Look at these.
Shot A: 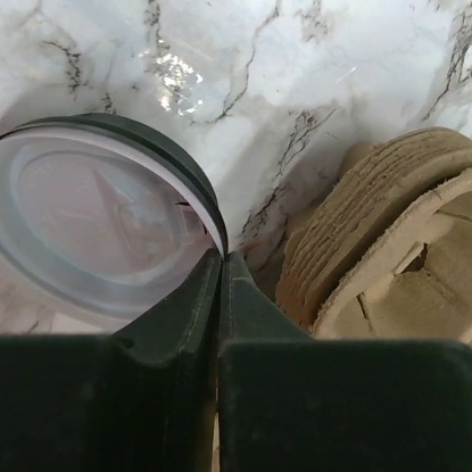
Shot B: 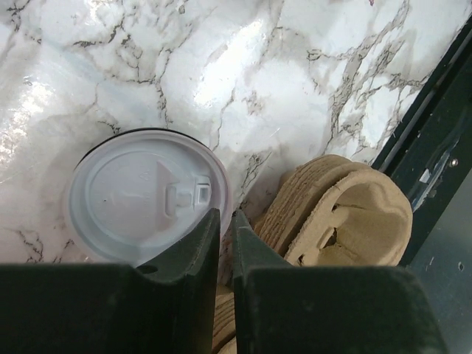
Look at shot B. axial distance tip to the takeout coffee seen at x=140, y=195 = 2.6 cm.
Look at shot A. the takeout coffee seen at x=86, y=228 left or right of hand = Left.
